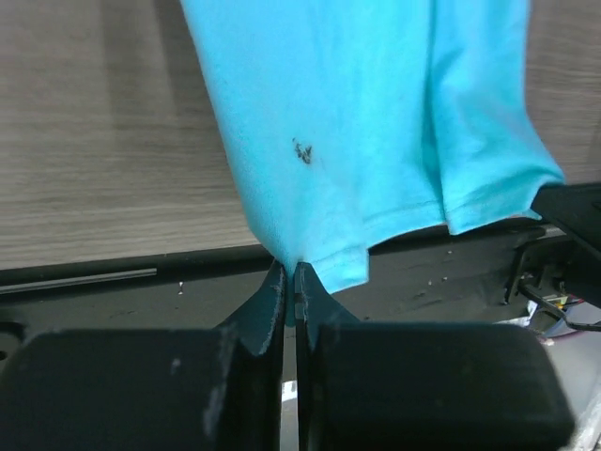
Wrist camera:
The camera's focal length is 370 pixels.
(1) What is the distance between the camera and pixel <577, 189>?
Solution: About 22.4 cm.
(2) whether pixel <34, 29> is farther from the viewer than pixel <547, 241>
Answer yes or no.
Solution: No.
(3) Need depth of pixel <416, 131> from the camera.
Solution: About 25.1 cm.
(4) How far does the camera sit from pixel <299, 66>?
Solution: About 19.7 cm.
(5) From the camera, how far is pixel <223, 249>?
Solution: About 23.3 cm.
